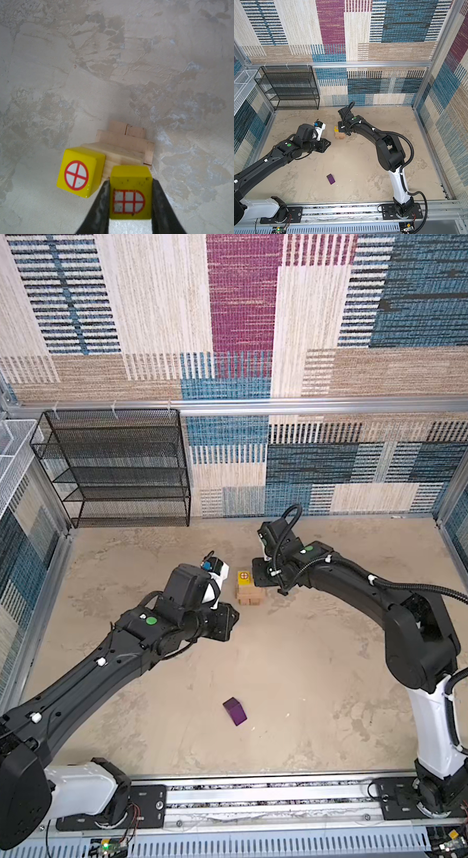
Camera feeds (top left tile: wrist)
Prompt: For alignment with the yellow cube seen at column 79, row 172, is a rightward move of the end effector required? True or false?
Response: false

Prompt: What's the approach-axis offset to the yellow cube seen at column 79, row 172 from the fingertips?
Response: 1.1 cm.

